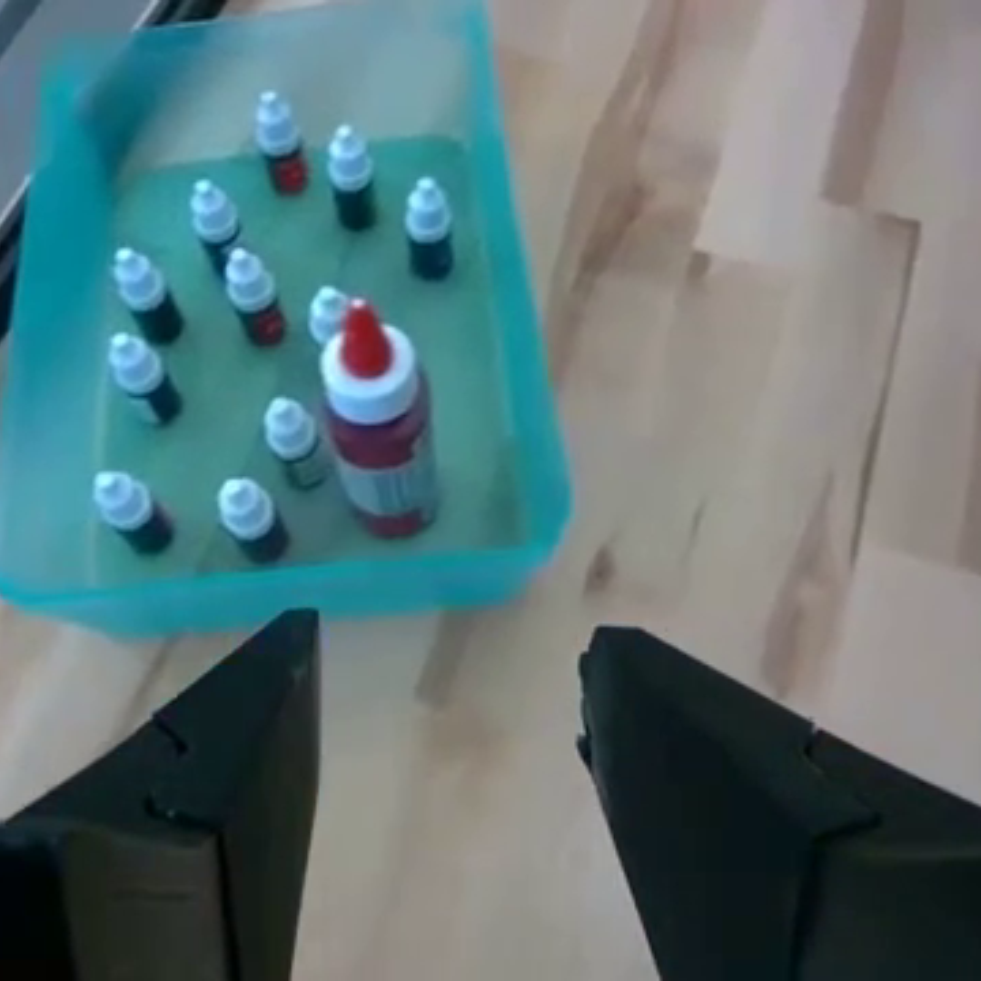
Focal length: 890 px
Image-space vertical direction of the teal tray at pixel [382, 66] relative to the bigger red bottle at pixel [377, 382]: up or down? Up
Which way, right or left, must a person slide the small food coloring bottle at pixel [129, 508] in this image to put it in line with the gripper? Right
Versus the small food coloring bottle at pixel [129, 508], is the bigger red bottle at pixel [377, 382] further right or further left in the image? Right
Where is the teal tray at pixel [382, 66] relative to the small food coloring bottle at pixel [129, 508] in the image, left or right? Right
